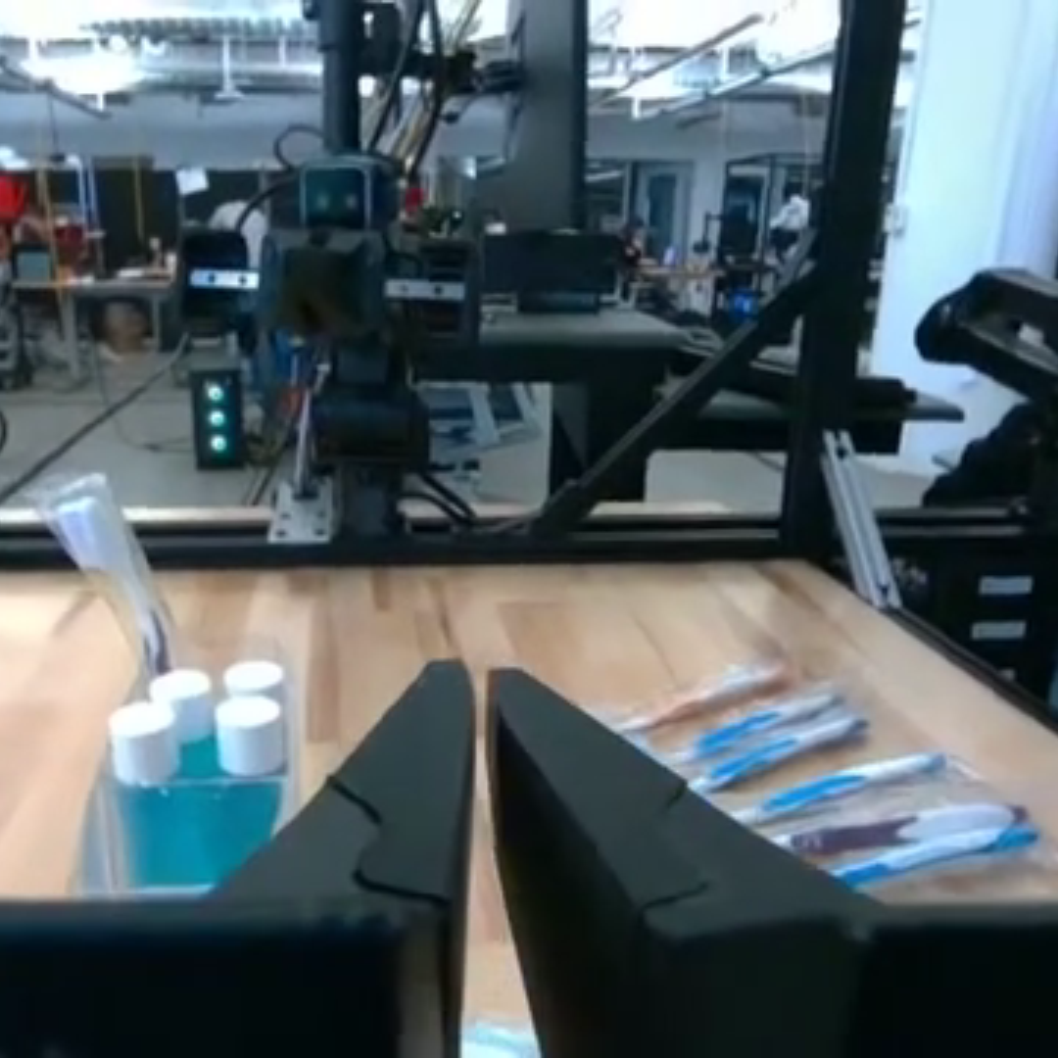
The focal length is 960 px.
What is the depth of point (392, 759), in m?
0.08
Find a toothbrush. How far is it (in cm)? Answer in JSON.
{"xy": [883, 774], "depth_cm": 47.1}
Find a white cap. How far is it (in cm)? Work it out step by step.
Location: (248, 718)
Endpoints: (247, 696), (254, 772)
Size in the image = sqrt((254 - 247)**2 + (772 - 696)**2) = 76 px
Real size ~ 2.7 cm
Distance = focal length * real size / size in the image = 960 * 2.7 / 76 = 34.1 cm
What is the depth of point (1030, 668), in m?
0.82
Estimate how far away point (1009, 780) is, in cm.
47.1
